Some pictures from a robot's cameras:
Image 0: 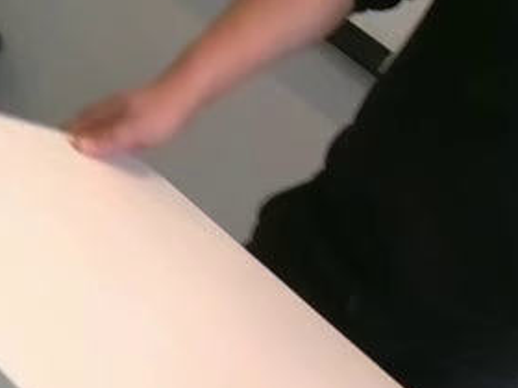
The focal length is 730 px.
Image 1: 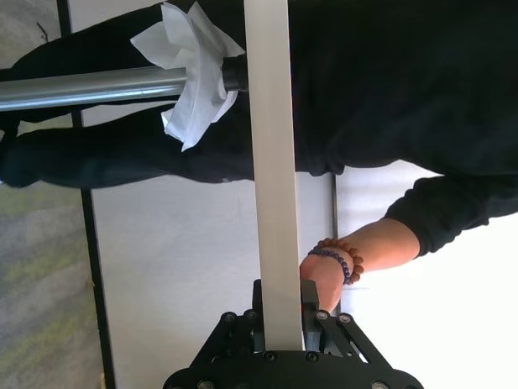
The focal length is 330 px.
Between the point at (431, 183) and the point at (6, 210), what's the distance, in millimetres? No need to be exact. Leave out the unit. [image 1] 1140
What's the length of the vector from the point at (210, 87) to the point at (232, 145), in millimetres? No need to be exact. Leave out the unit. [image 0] 826
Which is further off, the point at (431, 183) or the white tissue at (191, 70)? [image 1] point at (431, 183)
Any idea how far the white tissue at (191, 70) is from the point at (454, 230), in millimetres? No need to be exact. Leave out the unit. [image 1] 551
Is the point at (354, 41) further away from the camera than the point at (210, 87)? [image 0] yep
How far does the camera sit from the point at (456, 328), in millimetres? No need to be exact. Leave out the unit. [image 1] 1231
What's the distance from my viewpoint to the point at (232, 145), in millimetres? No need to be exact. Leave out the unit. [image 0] 1538
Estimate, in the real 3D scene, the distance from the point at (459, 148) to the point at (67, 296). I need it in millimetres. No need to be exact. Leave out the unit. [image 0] 440
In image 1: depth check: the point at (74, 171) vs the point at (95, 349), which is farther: point at (95, 349)
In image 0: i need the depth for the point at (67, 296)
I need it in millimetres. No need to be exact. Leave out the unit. 411
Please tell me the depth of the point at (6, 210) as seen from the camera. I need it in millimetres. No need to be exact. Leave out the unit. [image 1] 977
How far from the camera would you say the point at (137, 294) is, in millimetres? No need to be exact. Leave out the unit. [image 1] 1354
